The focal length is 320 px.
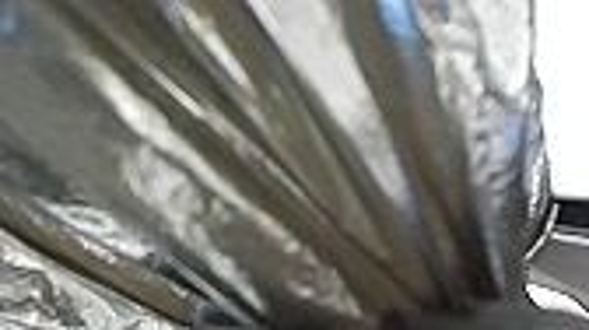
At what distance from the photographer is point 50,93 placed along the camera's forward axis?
84 mm

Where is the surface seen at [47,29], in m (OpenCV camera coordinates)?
(-0.061, -0.033, 0.078)

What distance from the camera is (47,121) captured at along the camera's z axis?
0.289 ft

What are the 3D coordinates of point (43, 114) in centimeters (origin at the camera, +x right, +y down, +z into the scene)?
(-6.9, -1.4, 8.8)

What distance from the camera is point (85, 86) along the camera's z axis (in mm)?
82

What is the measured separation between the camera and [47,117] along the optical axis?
88mm

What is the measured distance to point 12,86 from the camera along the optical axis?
83mm

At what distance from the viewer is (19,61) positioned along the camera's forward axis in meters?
0.080

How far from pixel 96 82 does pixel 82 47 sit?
10 millimetres

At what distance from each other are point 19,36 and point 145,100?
0.104 feet

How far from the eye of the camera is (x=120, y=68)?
3.27 inches

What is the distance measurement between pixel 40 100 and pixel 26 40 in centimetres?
1.5

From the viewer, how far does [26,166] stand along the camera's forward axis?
103 mm

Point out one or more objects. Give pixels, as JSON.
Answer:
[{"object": "shiny trash bag", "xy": [289, 177]}]
